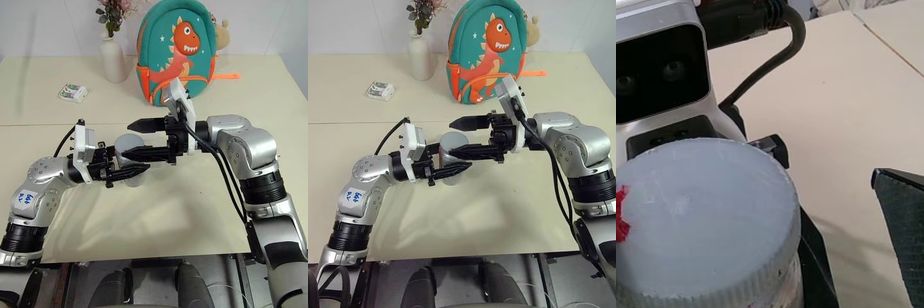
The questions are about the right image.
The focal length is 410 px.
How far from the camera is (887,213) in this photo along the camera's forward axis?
10.0 cm

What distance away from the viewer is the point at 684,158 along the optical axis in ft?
0.328

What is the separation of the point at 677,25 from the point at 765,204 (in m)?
0.064

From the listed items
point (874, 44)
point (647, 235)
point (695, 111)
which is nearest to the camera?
point (647, 235)

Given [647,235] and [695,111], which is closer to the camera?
[647,235]

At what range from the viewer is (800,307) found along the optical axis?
108 mm

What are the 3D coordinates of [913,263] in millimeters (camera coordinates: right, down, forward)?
(29, 22, 90)

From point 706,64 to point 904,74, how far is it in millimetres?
426

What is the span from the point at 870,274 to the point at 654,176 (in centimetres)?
24.2

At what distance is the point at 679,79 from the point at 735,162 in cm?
5.5

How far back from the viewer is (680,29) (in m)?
0.122

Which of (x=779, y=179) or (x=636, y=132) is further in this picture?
(x=636, y=132)

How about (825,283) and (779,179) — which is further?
(825,283)

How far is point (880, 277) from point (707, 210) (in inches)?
9.51

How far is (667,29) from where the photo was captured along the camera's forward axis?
12.0cm

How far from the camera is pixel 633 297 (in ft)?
0.251

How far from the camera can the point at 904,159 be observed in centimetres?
39.7

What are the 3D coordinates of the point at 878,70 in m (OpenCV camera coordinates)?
(0.132, -0.104, 0.536)

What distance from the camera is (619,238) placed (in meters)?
0.084

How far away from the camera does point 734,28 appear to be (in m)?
0.153

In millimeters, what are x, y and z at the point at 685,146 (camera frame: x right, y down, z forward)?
(-22, -2, 103)

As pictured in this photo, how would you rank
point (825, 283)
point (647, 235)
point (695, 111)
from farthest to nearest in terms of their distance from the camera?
point (695, 111), point (825, 283), point (647, 235)

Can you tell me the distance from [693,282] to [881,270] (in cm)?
25.2
